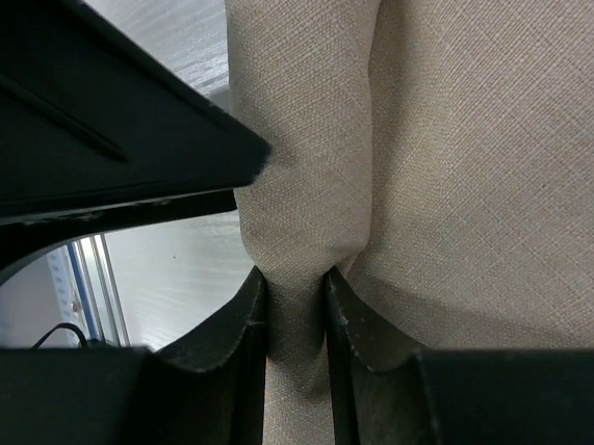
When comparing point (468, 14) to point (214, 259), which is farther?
point (214, 259)

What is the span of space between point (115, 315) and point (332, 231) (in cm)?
24.4

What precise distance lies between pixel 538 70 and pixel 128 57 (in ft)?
0.313

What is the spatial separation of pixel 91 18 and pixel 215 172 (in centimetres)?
4.1

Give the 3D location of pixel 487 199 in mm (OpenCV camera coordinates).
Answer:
(52, -6, 110)

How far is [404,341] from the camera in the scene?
8.6 cm

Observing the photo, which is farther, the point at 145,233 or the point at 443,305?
the point at 145,233

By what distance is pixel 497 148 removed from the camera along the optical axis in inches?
4.14

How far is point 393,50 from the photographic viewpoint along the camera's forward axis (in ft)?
0.394

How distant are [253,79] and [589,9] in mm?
83

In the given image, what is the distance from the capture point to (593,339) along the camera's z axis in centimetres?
10.0

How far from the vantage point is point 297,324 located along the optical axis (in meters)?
0.134

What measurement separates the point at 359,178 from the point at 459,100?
35 millimetres

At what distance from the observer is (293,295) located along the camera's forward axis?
0.430ft

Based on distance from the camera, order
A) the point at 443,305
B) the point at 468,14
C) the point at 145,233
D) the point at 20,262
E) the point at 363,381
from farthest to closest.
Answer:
1. the point at 145,233
2. the point at 20,262
3. the point at 443,305
4. the point at 468,14
5. the point at 363,381

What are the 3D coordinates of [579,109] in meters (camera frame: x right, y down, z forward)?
(0.065, -0.026, 0.092)

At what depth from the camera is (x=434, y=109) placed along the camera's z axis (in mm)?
114

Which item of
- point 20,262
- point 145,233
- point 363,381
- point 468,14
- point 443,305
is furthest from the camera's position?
point 145,233

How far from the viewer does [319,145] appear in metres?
0.118

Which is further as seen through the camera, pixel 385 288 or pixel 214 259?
pixel 214 259

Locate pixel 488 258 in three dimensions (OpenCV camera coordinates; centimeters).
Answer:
(5.4, 1.0, 11.3)

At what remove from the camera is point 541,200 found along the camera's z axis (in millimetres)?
101
